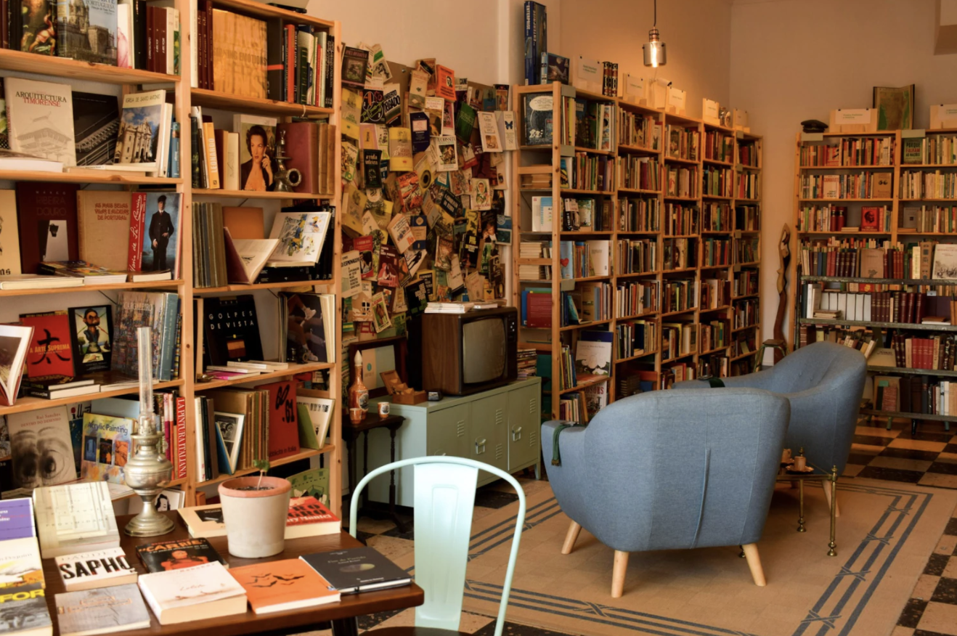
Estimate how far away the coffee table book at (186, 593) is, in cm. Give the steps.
Edge pixels: (145, 600), (241, 585)
Physical size ≈ 16.7 cm
Size in pixels = √((241 - 145)² + (600 - 585)²) = 97 px
Focal length ≈ 940 px
Distance from the camera = focal length · physical size / size in pixels = 940 · 16.7 / 97 = 161.8 cm
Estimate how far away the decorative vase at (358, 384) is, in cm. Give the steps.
Edge pixels: (360, 351), (358, 408)
Physical size ≈ 27.4 cm
Size in pixels = √((360 - 358)² + (408 - 351)²) = 57 px
Distance from the camera = focal length · physical size / size in pixels = 940 · 27.4 / 57 = 451.9 cm
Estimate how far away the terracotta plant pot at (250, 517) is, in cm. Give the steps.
Edge pixels: (254, 476), (254, 558)
Physical size ≈ 16.1 cm
Size in pixels = 558 - 476 = 82 px
Distance from the camera = focal length · physical size / size in pixels = 940 · 16.1 / 82 = 184.6 cm
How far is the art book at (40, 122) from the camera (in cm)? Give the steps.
Edge pixels: (6, 78), (74, 165)
Physical size ≈ 37.2 cm
Size in pixels = √((74 - 6)² + (165 - 78)²) = 110 px
Distance from the camera = focal length · physical size / size in pixels = 940 · 37.2 / 110 = 317.9 cm
